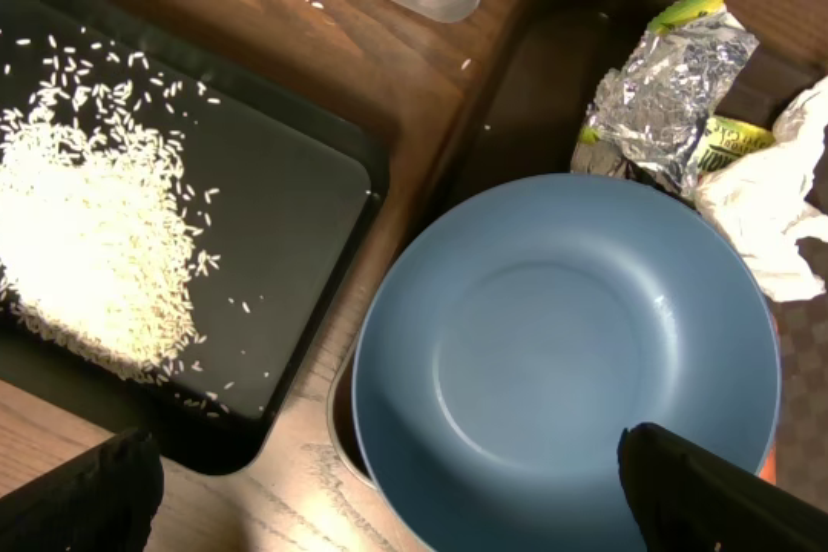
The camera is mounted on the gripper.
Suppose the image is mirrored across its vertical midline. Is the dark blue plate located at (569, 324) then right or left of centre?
Left.
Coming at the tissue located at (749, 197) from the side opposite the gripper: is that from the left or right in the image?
Right.
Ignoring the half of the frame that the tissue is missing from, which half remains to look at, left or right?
Right.
